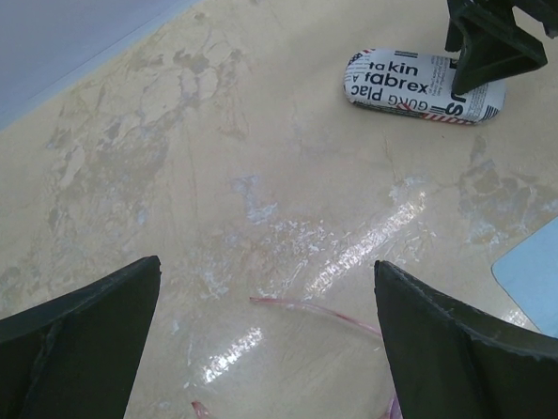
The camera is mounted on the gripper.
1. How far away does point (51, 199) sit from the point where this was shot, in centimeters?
40.0 centimeters.
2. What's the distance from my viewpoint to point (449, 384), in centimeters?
8.2 centimeters.
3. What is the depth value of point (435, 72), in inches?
14.0 inches.
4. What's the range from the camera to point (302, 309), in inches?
13.3 inches.
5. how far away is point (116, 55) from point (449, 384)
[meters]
0.504 meters.
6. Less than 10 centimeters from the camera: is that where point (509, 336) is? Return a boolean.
True
